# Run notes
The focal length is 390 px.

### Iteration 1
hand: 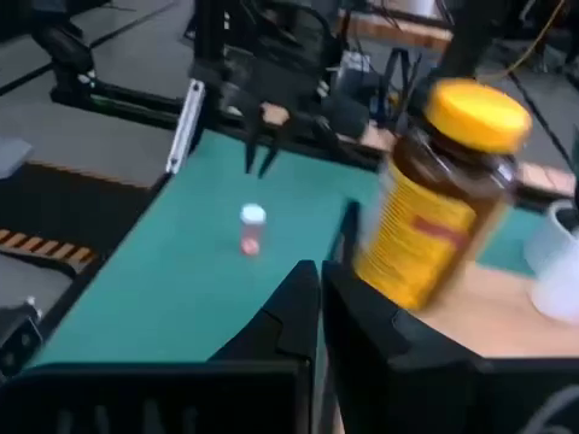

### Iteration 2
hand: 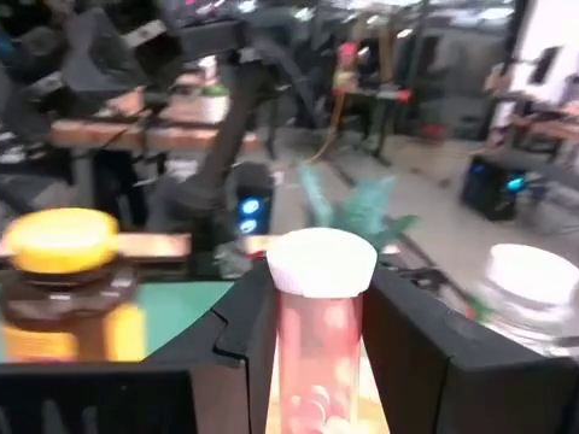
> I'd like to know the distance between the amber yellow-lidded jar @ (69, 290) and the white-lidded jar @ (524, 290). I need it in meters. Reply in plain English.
approx 0.276m
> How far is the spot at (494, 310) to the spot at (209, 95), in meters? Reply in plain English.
About 1.427m apart.
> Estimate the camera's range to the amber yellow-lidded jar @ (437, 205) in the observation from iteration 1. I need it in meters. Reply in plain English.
About 0.199m from the camera.
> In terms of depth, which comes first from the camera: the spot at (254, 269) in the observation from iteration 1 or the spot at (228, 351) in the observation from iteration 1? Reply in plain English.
The spot at (228, 351) in the observation from iteration 1 is closer.
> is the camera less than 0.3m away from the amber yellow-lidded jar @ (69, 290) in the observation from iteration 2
yep
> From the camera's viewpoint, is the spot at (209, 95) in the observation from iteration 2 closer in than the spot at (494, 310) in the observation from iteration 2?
nope
